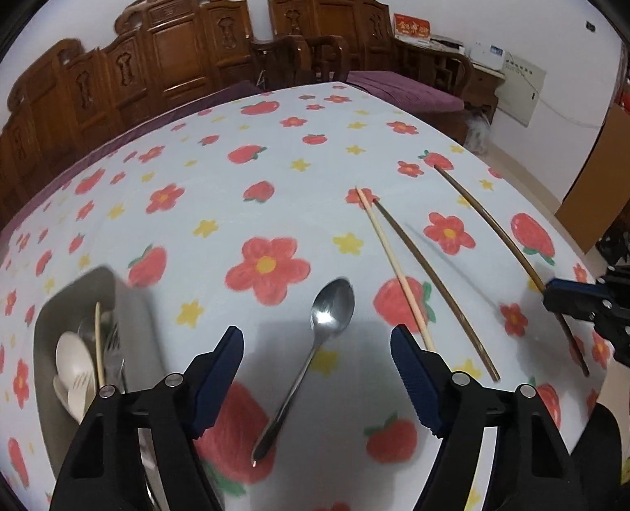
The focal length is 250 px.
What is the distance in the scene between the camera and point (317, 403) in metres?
0.144

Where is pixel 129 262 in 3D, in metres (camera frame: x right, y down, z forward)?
(-0.196, 0.005, 0.215)

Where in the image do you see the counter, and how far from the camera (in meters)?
(219, 181), 0.284 meters

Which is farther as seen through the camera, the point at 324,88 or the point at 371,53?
the point at 371,53

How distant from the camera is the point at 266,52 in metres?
0.707

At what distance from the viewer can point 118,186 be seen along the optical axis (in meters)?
0.305

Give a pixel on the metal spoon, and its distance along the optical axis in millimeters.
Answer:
(318, 342), 169 millimeters

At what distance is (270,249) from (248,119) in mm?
316

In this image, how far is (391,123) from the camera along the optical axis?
0.383 meters

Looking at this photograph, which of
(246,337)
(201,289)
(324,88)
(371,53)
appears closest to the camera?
(246,337)

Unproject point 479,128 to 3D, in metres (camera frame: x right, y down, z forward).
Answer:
(1.042, -0.821, 1.204)

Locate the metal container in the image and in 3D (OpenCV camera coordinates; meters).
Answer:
(125, 313), at (-0.129, 0.038, 0.132)

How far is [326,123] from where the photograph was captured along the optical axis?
1.231 feet

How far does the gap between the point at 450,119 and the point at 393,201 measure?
3.100 feet

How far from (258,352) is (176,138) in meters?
0.421

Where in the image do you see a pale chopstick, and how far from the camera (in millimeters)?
(396, 267), 203 millimeters

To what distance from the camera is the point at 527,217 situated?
248mm

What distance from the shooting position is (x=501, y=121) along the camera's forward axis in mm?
1124

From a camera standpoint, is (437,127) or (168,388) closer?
(168,388)

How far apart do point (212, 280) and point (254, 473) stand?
15.5 cm

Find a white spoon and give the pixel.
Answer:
[74, 359]

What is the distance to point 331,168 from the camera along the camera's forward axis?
29.2cm
